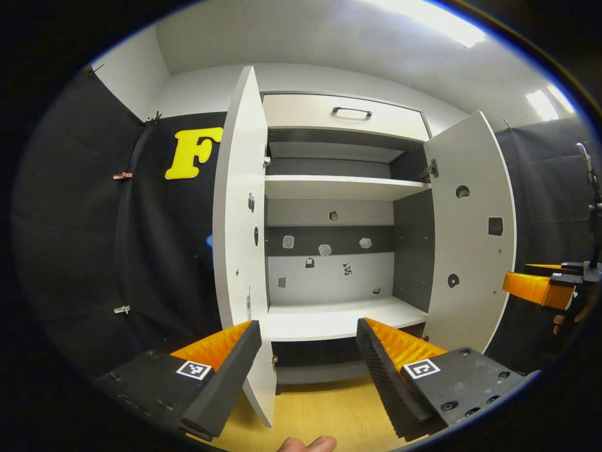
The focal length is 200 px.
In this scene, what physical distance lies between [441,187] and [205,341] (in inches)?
23.77

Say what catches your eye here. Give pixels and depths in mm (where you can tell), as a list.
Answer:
- cabinet (340, 188): 592 mm
- wood floor (321, 414)
- drawer (346, 116): 497 mm

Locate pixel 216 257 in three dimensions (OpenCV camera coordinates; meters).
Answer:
(-0.093, 0.039, 0.206)

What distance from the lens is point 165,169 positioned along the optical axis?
2.644 feet

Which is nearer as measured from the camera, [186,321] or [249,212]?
[249,212]

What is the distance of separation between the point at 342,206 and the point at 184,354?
773 mm

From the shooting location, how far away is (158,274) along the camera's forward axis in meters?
0.77

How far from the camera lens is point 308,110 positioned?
48.9 cm

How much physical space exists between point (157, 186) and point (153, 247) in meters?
0.34

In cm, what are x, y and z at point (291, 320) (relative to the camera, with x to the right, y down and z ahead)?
(-3.4, 35.1, 59.3)

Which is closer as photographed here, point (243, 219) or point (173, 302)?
point (243, 219)

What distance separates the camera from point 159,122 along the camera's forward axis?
810mm

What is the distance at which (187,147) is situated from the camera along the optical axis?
0.84 metres

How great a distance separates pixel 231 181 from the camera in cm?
22.8

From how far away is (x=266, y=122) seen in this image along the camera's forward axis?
0.47 metres

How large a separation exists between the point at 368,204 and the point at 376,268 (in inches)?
12.11

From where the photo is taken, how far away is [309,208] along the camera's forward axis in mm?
787

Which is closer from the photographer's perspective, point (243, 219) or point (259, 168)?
point (243, 219)
